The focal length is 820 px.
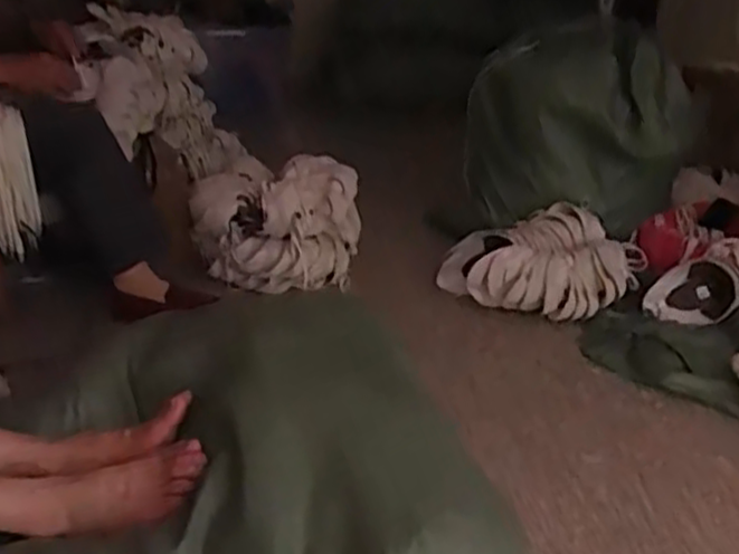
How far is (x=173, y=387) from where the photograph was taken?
1021mm

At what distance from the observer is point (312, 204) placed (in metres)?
1.658

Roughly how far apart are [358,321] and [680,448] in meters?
0.656

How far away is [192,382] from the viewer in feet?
3.387

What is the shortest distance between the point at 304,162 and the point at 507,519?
954 mm

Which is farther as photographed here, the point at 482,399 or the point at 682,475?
the point at 482,399

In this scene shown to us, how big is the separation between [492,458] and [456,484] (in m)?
0.625

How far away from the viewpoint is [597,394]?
153.8cm

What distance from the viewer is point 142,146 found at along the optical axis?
140.6 cm

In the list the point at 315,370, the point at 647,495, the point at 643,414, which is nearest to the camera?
the point at 315,370

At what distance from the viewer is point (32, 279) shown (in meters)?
1.623

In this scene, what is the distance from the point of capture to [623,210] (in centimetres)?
194.6

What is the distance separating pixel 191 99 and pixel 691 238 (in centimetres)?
127.0

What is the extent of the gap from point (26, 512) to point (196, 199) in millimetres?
768

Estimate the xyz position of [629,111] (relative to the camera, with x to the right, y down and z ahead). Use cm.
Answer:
(58.5, -37.3, 182.0)

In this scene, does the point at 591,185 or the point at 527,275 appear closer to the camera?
the point at 527,275

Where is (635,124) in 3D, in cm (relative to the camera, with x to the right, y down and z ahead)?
(59.9, -34.4, 182.5)

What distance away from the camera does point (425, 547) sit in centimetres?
78.8

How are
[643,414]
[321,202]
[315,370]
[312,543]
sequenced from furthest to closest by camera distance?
[321,202]
[643,414]
[315,370]
[312,543]

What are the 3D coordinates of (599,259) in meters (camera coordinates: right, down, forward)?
(0.507, -0.038, 1.787)

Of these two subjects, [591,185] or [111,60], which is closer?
[111,60]

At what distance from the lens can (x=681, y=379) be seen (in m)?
1.561

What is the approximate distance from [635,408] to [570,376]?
0.147 metres
